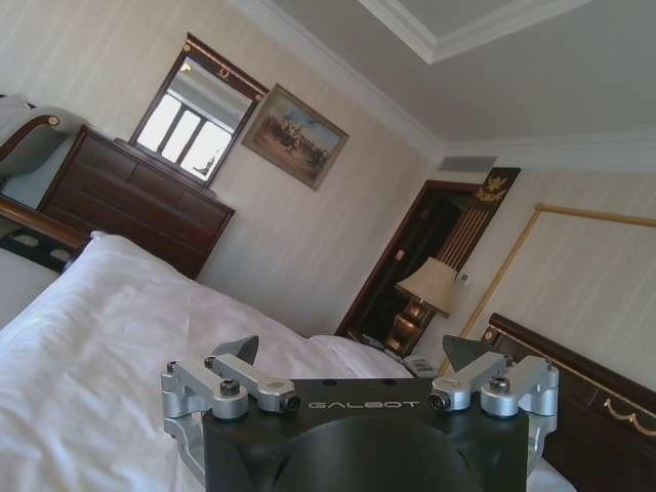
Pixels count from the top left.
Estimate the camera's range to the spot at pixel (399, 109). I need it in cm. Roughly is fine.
The camera is 384 cm from the spot at pixel (399, 109).
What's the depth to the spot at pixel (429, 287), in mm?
2763 mm, roughly.
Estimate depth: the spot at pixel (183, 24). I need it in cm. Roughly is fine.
Maybe 316 cm.
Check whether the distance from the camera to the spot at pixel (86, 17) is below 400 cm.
yes
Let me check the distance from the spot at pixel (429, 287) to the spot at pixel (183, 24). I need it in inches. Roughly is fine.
About 109 in apart.
